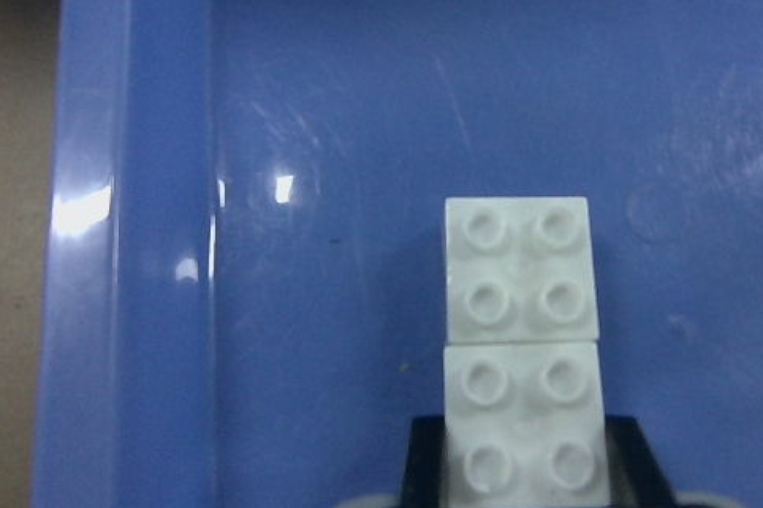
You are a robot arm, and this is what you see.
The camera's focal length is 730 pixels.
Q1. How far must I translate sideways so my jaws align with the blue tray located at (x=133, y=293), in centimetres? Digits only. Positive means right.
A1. -8.0

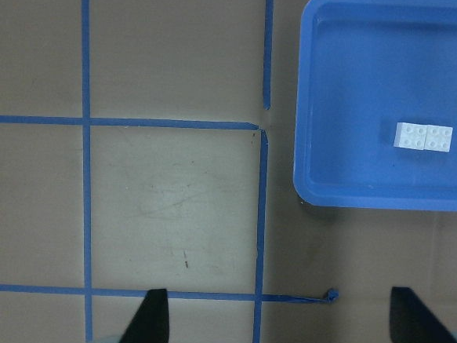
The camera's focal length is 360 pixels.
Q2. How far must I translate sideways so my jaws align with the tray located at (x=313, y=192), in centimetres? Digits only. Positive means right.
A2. +6.6

